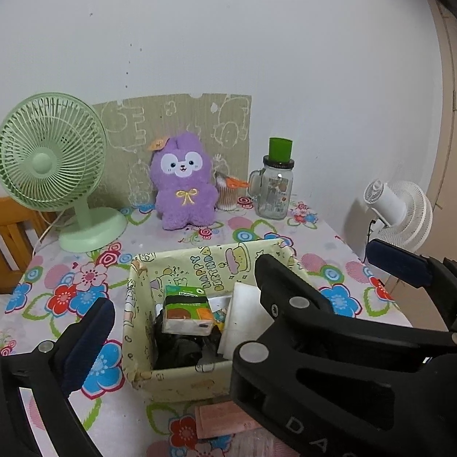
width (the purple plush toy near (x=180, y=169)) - 12.1 centimetres.
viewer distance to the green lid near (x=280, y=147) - 42.7 centimetres.
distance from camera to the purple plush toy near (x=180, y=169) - 46.0 centimetres.
